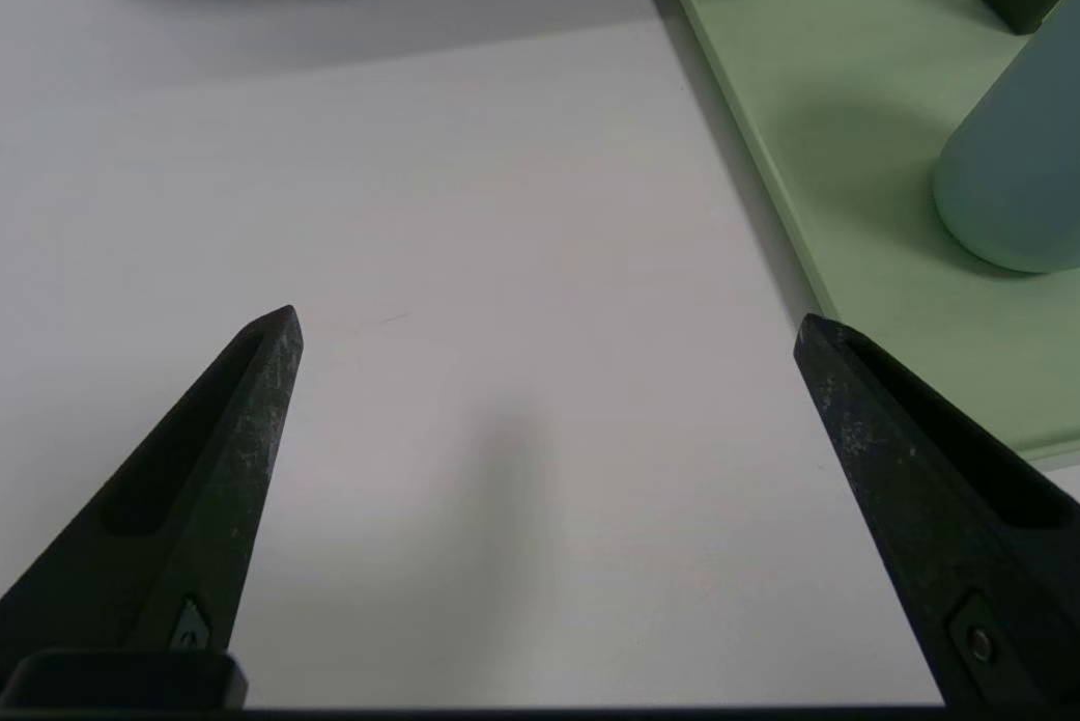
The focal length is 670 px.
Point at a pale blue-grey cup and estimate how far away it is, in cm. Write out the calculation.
Pixel: (1046, 177)
Endpoints: (1046, 21), (1046, 271)
Apparent size = 271 - 21 = 250 px
True size ≈ 8.2 cm
Depth = focal length · true size / apparent size = 670 · 8.2 / 250 = 22.0 cm
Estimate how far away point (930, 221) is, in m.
0.253
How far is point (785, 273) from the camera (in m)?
0.246
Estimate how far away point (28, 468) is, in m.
0.217
